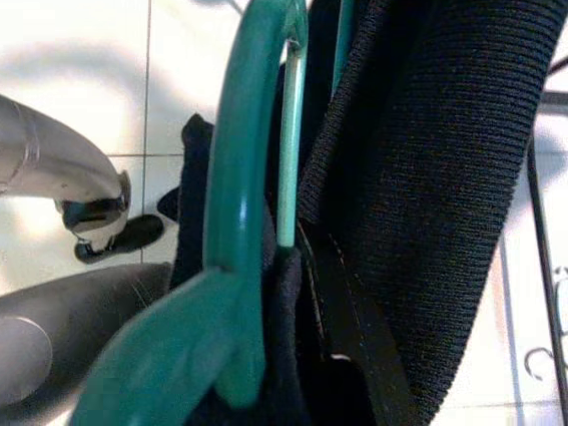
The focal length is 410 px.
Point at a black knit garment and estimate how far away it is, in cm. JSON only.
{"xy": [413, 165], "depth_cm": 8.9}
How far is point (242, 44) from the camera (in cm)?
6.3
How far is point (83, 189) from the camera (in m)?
0.48
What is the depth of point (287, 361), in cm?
6.3
